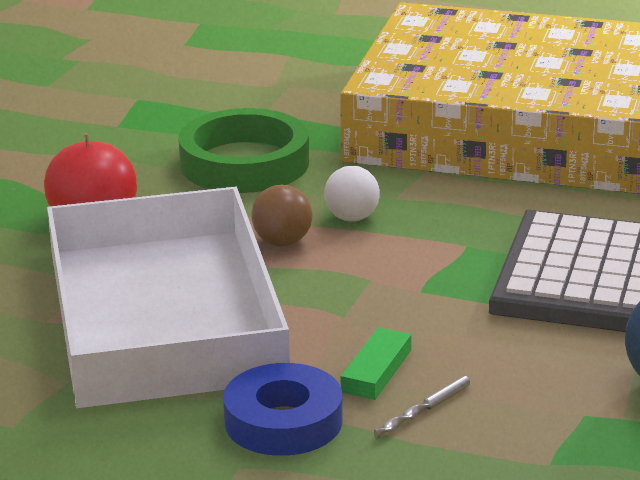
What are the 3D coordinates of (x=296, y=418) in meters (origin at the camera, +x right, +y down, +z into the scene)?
(-0.014, 0.104, 1.063)

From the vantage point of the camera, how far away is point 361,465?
105.3cm

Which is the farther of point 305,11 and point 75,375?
point 305,11

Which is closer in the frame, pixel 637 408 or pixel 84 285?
pixel 637 408

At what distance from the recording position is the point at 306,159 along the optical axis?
1.386m

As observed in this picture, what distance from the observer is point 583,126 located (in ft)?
4.370

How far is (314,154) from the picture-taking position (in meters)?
1.414

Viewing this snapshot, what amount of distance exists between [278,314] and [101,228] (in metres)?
0.200

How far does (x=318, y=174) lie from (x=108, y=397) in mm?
334

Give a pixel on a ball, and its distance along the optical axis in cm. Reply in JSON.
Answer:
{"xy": [351, 193], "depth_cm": 129.1}

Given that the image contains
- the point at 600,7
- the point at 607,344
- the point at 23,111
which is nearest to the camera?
the point at 607,344

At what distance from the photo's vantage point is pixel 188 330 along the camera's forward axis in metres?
1.182

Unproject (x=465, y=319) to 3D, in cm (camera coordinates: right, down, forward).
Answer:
(9.5, 5.2, 119.4)

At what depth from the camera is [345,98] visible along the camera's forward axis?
137.4cm

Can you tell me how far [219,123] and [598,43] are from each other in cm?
30.7

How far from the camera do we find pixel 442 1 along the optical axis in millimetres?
1693

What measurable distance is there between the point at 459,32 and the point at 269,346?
44.9 cm

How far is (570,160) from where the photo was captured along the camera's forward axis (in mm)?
1348
